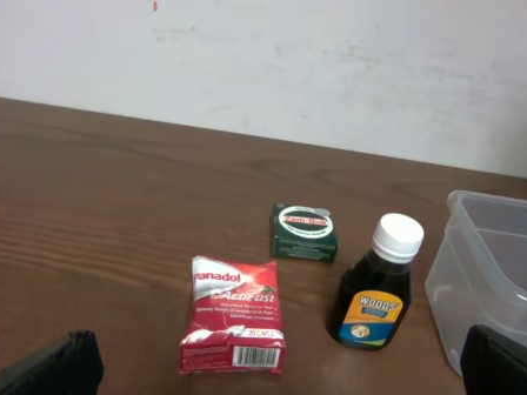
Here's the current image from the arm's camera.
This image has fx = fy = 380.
The side offset from the fingertips to the container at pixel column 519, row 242 works out to 22 centimetres right.
The remaining forward travel before the fingers are even with the container is 23 centimetres.
The forward offset of the small green box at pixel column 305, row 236 from the gripper's fingertips along the gripper's pointing direction is 25 centimetres.
I need to move sideways to line up with the small green box, and the move is 3 centimetres right.
